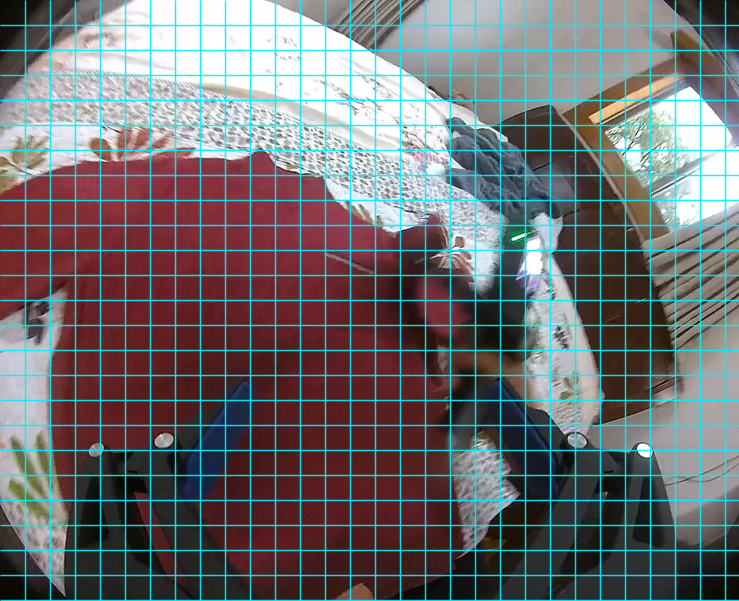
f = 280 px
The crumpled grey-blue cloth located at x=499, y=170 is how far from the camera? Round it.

36in.

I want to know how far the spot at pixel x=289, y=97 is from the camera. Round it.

19in.

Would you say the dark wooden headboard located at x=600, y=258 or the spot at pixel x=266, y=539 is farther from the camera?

The dark wooden headboard located at x=600, y=258.

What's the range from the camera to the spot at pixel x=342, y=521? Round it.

9in.

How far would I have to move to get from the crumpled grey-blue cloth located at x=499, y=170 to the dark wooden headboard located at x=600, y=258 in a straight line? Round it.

26in.

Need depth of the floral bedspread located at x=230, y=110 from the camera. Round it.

14in.

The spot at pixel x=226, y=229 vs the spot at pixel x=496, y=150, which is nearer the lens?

The spot at pixel x=226, y=229.

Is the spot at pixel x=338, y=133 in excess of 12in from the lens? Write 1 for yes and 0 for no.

1

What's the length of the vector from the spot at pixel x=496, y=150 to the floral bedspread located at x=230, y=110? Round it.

39in.

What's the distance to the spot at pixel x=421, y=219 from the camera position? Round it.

22in.

